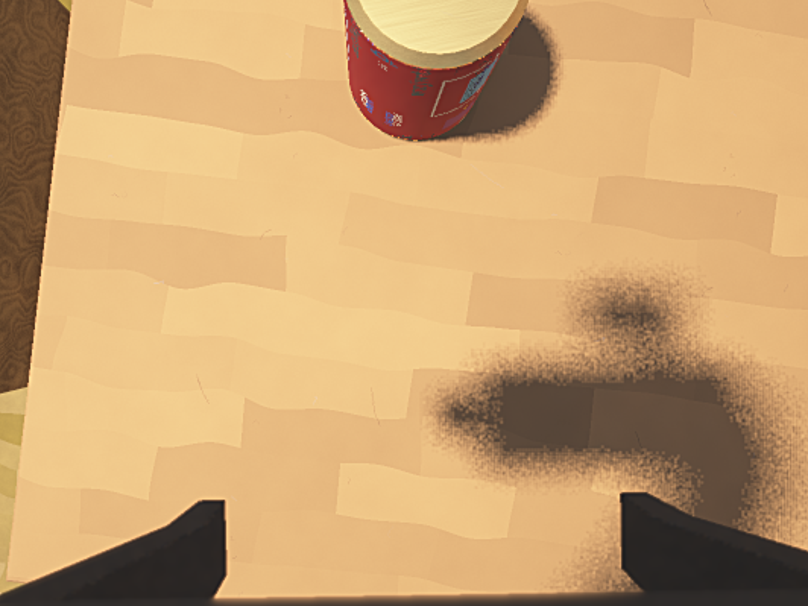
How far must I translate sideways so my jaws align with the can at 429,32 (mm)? 10 to the right
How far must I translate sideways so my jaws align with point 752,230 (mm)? 206 to the right
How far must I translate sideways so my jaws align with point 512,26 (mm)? 43 to the right
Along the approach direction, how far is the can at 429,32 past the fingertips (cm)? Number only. 9
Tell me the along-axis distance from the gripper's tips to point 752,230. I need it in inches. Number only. 8
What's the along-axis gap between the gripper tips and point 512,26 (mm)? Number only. 97
